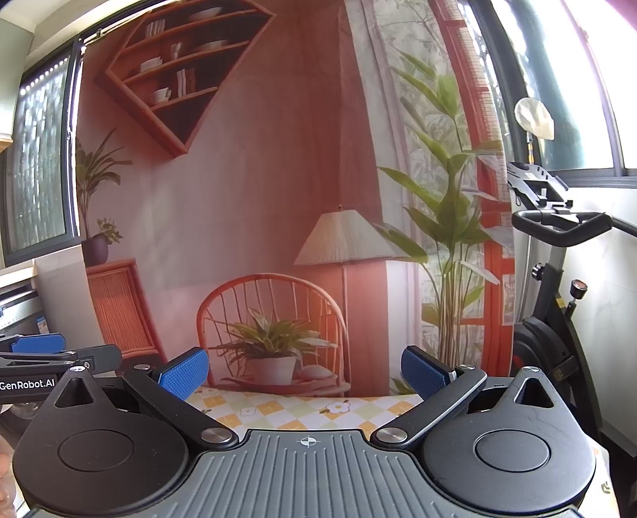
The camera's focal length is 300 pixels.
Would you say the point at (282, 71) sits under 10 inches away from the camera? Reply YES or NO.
NO
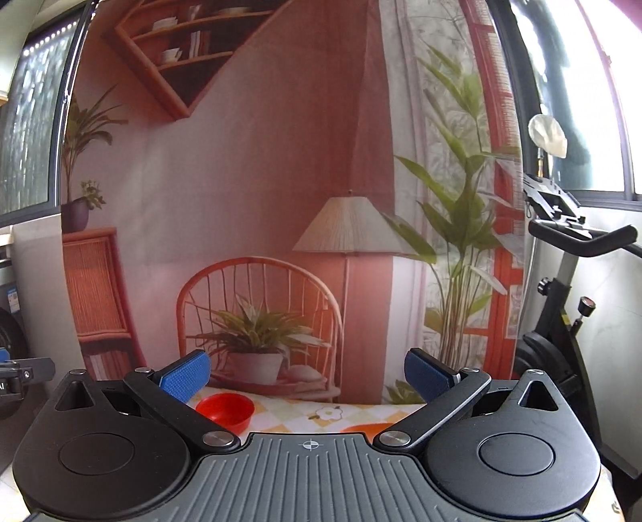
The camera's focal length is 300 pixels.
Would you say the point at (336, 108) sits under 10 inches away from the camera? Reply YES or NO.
NO
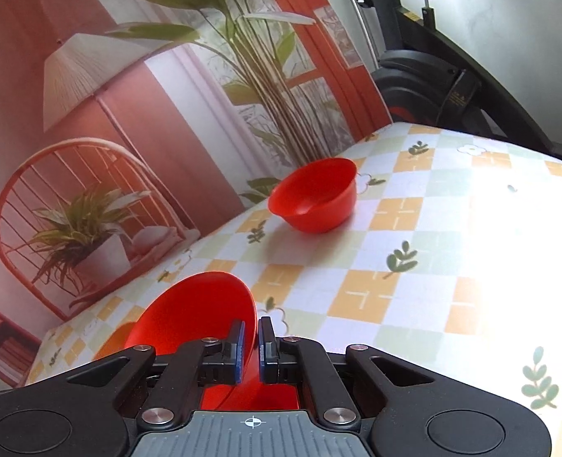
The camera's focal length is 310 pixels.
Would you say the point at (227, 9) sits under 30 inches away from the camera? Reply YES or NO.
YES
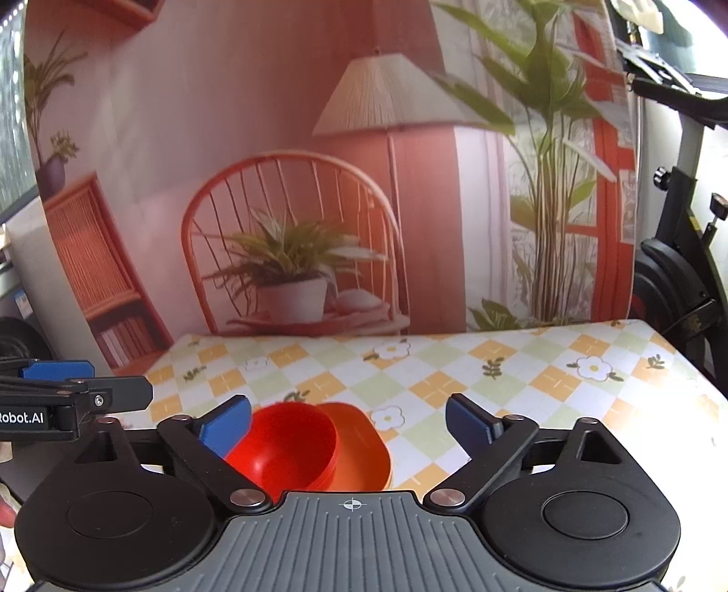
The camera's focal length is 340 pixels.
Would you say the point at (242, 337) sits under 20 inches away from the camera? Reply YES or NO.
NO
